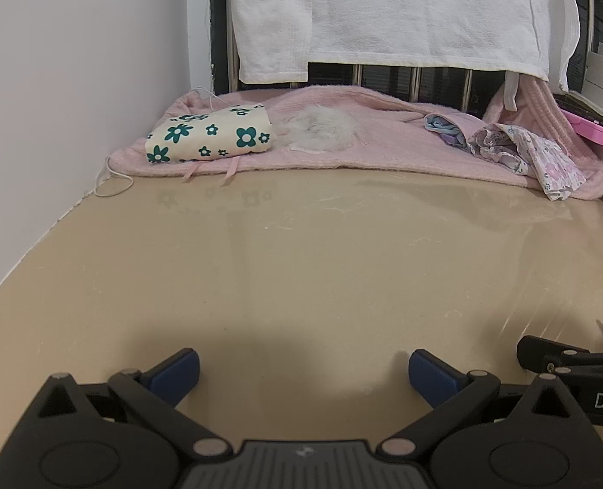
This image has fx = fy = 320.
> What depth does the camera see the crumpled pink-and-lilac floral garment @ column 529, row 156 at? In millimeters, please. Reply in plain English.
The z-distance from the camera to the crumpled pink-and-lilac floral garment @ column 529, row 156 is 383 mm.
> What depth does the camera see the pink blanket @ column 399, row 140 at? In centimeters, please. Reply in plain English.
Along the camera's viewing axis, the pink blanket @ column 399, row 140 is 45.0 cm out.
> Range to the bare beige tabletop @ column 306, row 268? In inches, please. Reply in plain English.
The bare beige tabletop @ column 306, row 268 appears at a camera distance of 8.8 in.
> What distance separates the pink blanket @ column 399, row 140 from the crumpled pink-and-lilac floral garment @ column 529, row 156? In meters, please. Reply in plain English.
The distance of the pink blanket @ column 399, row 140 from the crumpled pink-and-lilac floral garment @ column 529, row 156 is about 0.206 m.
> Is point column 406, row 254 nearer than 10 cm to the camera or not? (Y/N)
N
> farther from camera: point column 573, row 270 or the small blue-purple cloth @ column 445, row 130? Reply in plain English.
Of point column 573, row 270 and the small blue-purple cloth @ column 445, row 130, the one sitting further away is the small blue-purple cloth @ column 445, row 130.
